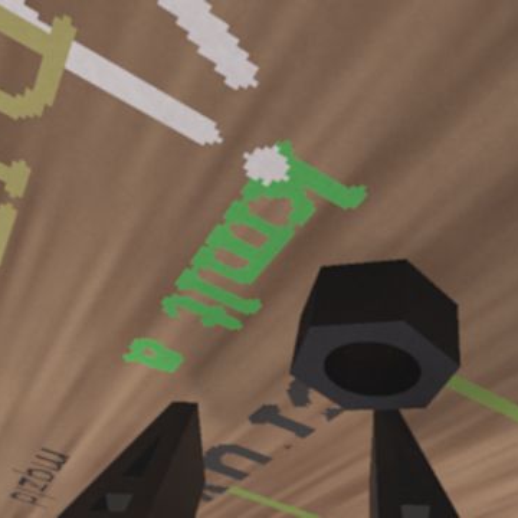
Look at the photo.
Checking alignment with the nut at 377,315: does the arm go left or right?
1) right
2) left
1
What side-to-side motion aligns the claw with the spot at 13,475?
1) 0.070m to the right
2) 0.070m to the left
2
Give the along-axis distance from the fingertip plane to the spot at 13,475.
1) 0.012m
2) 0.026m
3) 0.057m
2
